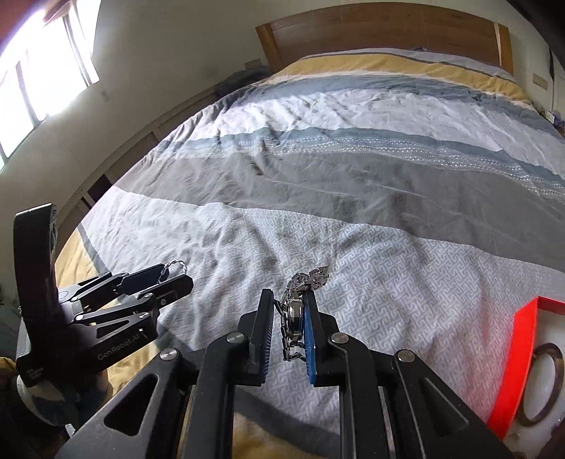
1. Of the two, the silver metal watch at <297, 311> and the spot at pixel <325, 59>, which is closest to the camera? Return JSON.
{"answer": "silver metal watch at <297, 311>"}
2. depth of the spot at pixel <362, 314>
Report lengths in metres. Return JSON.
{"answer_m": 0.157}
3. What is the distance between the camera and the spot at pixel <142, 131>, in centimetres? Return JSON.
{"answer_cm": 108.2}
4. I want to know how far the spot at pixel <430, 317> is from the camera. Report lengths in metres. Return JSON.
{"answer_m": 0.136}
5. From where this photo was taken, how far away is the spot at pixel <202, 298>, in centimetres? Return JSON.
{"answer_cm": 20.8}
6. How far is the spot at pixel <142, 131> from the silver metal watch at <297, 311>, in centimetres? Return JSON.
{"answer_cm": 157.2}
